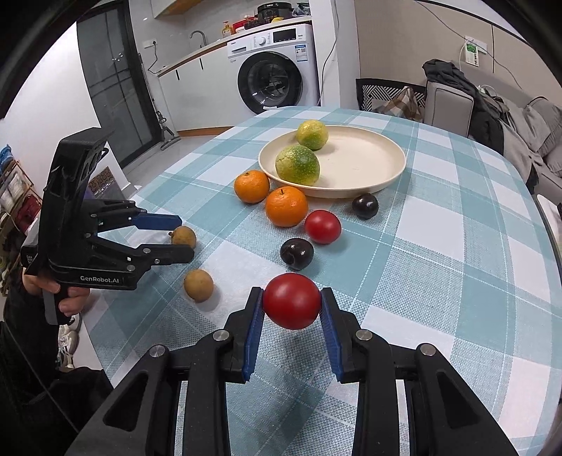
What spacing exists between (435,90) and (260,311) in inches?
40.43

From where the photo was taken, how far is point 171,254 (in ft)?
0.571

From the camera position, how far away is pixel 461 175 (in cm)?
24.9

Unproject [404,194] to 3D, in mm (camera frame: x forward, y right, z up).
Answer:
(228, 135, 58)

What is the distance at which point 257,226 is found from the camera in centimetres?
22.1

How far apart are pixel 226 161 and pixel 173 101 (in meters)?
2.213

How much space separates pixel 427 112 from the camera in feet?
2.501

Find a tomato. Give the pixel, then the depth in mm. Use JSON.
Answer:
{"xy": [292, 301], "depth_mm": 102}

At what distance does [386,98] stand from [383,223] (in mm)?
1597

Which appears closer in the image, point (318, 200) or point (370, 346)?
point (370, 346)

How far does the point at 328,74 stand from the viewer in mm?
935

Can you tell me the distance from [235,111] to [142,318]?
176.6 centimetres

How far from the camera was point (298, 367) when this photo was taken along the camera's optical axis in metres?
0.127

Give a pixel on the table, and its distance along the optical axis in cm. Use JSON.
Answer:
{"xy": [457, 246], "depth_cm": 17.0}

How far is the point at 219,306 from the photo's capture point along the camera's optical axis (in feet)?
0.542

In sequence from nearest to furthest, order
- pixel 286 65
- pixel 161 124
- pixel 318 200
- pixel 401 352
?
pixel 401 352 → pixel 318 200 → pixel 286 65 → pixel 161 124

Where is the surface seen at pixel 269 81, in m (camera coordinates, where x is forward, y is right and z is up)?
(1.241, -0.161, 1.177)

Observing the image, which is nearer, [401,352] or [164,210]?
[401,352]

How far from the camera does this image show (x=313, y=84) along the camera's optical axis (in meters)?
1.009
